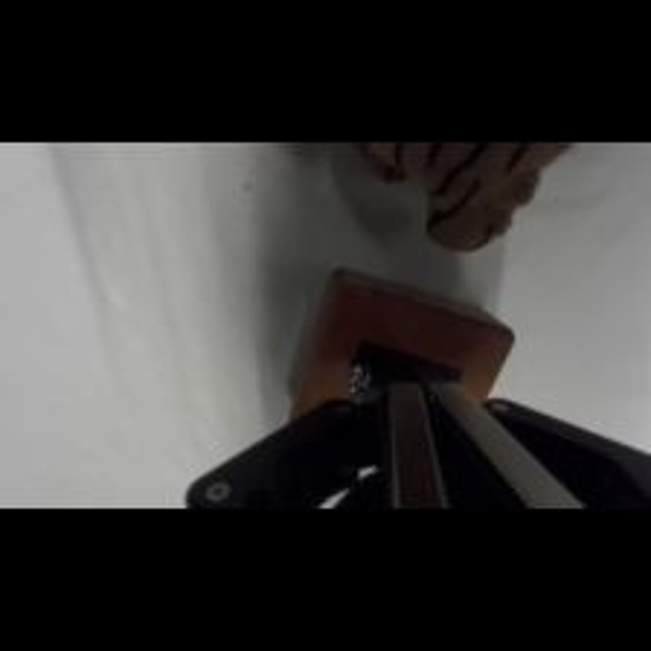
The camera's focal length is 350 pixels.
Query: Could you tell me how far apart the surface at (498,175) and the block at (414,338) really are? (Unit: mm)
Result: ~75 mm
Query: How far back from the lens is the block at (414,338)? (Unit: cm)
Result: ~16.3 cm
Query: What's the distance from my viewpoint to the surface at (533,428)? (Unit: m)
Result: ~0.100 m
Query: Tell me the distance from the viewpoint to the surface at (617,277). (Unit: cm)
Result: ~19.1 cm
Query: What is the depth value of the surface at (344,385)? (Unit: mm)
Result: ~170 mm
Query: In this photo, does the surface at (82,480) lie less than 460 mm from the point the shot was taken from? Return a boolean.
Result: True
